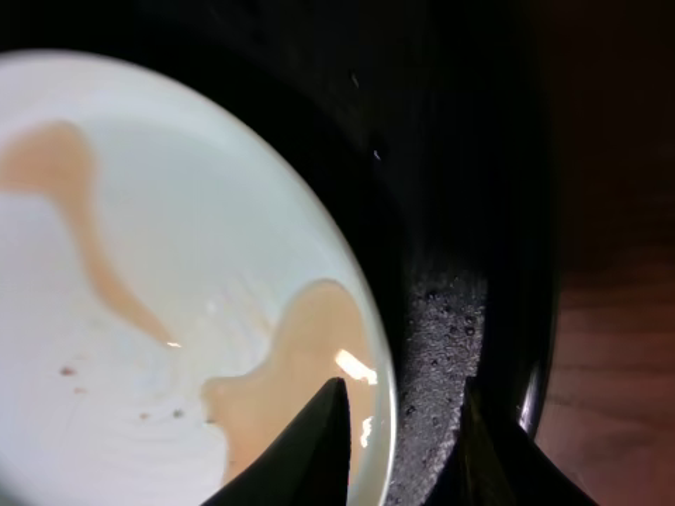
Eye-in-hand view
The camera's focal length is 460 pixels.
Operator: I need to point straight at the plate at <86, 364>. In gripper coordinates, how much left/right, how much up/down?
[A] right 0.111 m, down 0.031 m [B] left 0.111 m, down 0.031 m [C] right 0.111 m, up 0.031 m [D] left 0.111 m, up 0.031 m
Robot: [B] left 0.111 m, down 0.031 m
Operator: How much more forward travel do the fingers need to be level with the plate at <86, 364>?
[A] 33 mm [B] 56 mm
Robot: [B] 56 mm
